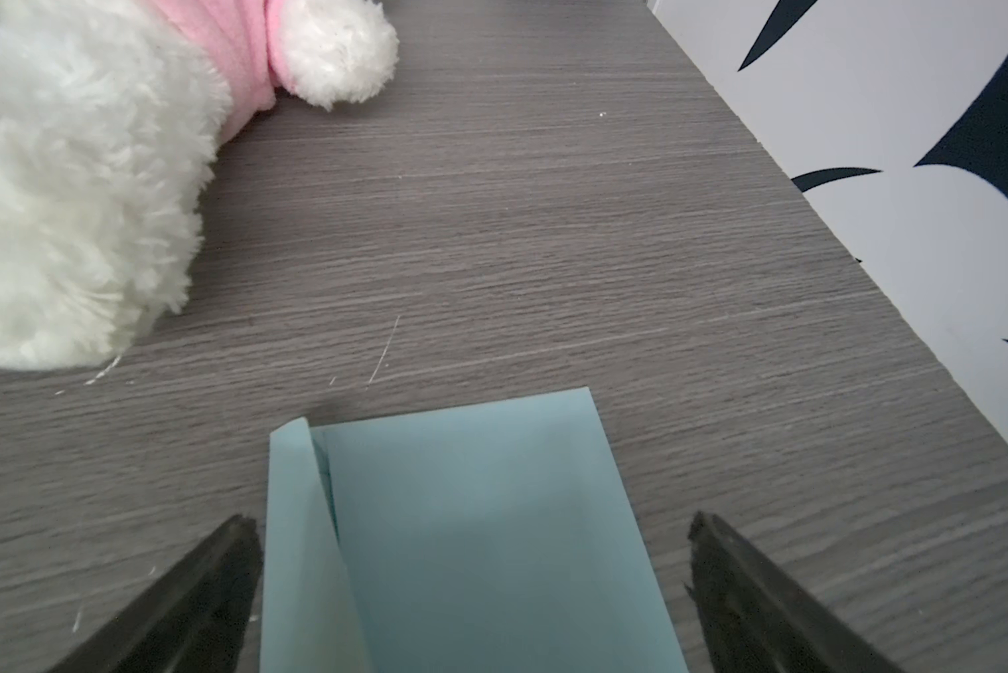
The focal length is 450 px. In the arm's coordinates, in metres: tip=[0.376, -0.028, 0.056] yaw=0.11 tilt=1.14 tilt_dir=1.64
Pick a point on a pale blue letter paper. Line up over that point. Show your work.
Pale blue letter paper: pixel (490, 569)
Where the gripper would land: (473, 568)
Offset right in the image: about 0.004 m
Offset up in the image: about 0.000 m
Image right, in the arm's axes = (cos(yaw), sin(yaw)) = (cos(0.11), sin(0.11)) = (0.994, 0.110)
Image up, in the arm's axes = (-sin(yaw), cos(yaw)) = (-0.110, 0.994)
Move = offset right * image right + offset up * image up = 0.004 * (0.994, 0.110) + 0.000 * (-0.110, 0.994) = (0.004, 0.000) m
New position = tip + move = (0.376, -0.028) + (0.004, 0.000) = (0.380, -0.028) m
Length of the move = sqrt(0.004^2 + 0.000^2) = 0.004 m
Lined up to begin with (within 0.02 m)? 0.004 < 0.02, so yes
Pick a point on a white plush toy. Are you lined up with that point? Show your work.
White plush toy: pixel (28, 189)
Where the gripper would land: (473, 568)
Offset right in the image: about -0.106 m
Offset up in the image: about 0.056 m
Image right, in the arm's axes = (cos(yaw), sin(yaw)) = (cos(0.11), sin(0.11)) = (0.994, 0.110)
Image up, in the arm's axes = (-sin(yaw), cos(yaw)) = (-0.110, 0.994)
Move = offset right * image right + offset up * image up = -0.106 * (0.994, 0.110) + 0.056 * (-0.110, 0.994) = (-0.112, 0.044) m
New position = tip + move = (0.376, -0.028) + (-0.112, 0.044) = (0.264, 0.016) m
Length of the move = sqrt((-0.112)^2 + 0.044^2) = 0.120 m
Lined up (within 0.02 m)? 0.120 >= 0.02, so no
